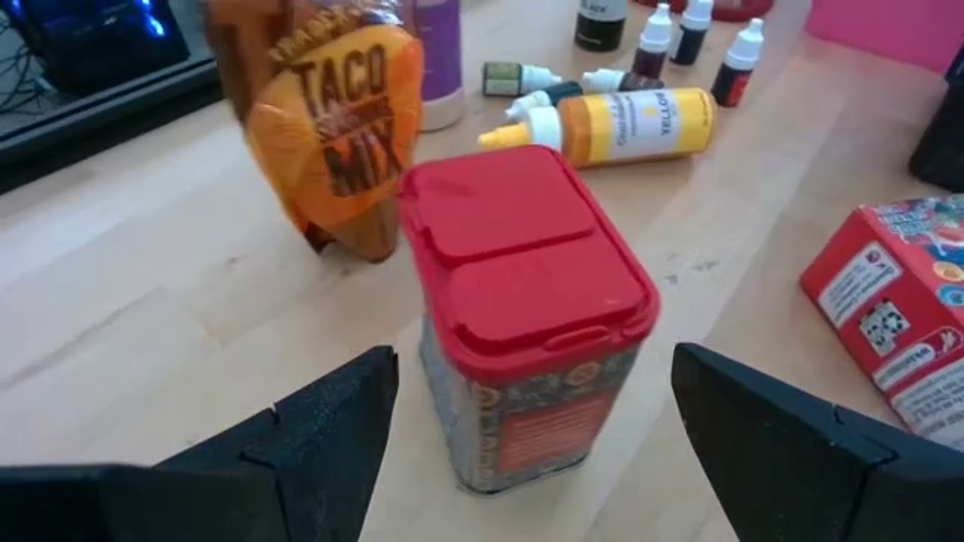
gripper pushed 0.14 metres where it points... still short of the red cereal box at pixel (881, 280)? Reply YES or NO. Answer: NO
Give the horizontal offset in the image from the fingertips to the red cereal box at pixel (881, 280). Answer: 0.126 metres to the right
how far is the hand from the packet at pixel (320, 57) at the finger tips Answer: 0.115 metres
The red-lidded tin at pixel (544, 298) — how much sideways and how much up or down to line up? Answer: 0.001 metres to the right, 0.020 metres up
